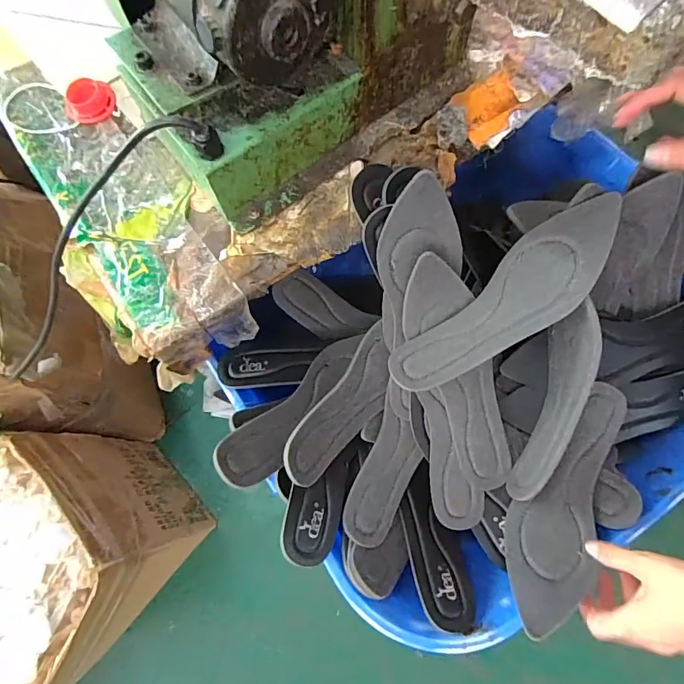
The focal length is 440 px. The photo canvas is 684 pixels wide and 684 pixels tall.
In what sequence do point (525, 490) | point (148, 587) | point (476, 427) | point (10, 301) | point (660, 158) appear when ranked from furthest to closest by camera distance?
point (148, 587)
point (10, 301)
point (476, 427)
point (525, 490)
point (660, 158)

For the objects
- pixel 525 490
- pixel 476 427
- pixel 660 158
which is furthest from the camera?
pixel 476 427

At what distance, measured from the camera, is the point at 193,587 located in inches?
35.69

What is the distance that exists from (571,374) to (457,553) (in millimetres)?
233

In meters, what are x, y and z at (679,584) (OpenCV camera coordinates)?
(0.259, 0.186, 0.335)

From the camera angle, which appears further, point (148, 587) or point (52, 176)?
point (148, 587)

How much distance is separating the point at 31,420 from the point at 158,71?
1.977 feet

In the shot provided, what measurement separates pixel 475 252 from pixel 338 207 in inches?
14.44

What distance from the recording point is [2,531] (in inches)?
23.35

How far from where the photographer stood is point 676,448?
0.47 meters

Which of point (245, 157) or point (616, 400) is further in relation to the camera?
point (616, 400)

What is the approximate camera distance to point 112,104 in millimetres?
474

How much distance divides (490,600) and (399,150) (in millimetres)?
459

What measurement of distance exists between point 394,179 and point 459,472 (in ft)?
0.99

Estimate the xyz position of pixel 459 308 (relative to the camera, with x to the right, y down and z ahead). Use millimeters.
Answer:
(116, -33, 434)

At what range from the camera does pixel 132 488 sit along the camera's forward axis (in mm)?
754

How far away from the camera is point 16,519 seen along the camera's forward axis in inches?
23.68

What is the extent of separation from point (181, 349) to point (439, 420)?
0.27 meters

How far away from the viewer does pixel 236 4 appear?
254 millimetres

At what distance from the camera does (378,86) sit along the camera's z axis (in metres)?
0.40

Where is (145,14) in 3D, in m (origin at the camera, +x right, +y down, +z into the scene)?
(-0.158, -0.263, 0.352)

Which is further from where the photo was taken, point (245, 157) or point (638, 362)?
point (638, 362)

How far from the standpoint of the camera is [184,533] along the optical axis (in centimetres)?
79.7
